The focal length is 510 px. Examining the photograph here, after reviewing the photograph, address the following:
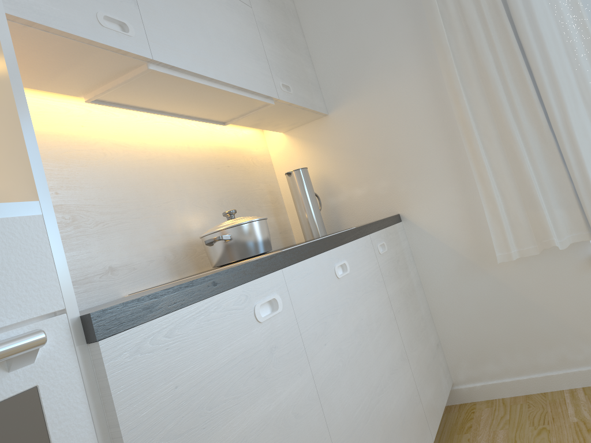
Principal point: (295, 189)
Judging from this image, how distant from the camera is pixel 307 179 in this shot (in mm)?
2530

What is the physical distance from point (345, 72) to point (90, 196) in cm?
152

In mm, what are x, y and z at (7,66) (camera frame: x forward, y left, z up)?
(739, 417, 178)

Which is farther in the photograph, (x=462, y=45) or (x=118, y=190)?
(x=462, y=45)

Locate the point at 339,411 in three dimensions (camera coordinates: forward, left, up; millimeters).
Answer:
(1301, -112, -566)

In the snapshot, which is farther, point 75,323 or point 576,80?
point 576,80

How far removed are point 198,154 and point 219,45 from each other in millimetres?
551

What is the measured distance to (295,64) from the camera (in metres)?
2.46

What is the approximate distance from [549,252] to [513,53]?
89 centimetres

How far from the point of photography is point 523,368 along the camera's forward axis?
7.66ft

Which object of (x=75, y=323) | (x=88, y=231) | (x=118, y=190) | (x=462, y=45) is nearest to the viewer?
(x=75, y=323)

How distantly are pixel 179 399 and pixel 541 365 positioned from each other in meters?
2.02

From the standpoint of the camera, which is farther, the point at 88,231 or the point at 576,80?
the point at 576,80

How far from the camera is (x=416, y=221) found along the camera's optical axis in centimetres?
251

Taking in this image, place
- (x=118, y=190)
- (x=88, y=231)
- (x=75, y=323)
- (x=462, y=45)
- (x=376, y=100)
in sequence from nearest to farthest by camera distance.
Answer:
(x=75, y=323), (x=88, y=231), (x=118, y=190), (x=462, y=45), (x=376, y=100)

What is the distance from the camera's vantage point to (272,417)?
1.03 metres

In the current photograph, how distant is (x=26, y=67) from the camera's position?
124cm

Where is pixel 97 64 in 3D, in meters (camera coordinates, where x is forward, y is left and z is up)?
(1.33, 0.52, 0.32)

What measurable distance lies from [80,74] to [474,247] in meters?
1.85

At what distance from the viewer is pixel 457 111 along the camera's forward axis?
2.36 metres

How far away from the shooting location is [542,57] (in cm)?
219

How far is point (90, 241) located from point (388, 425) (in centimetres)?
106

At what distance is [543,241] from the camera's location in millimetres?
2181
